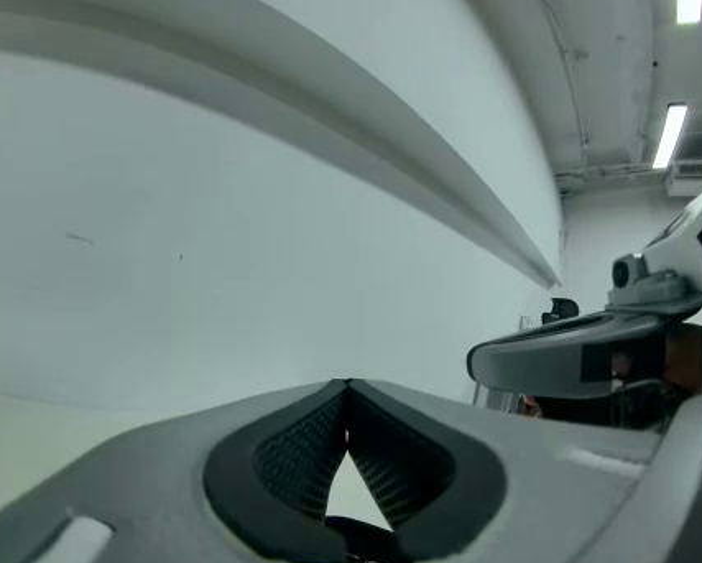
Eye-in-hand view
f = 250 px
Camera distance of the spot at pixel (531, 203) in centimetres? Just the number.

140.5

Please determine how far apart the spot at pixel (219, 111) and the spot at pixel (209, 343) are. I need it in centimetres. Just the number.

45.3

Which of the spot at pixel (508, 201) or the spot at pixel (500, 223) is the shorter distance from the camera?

spot at pixel (508, 201)

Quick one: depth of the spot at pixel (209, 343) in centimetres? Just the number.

42.5

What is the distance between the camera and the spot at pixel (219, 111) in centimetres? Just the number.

39.4

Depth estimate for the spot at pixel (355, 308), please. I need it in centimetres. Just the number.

65.6

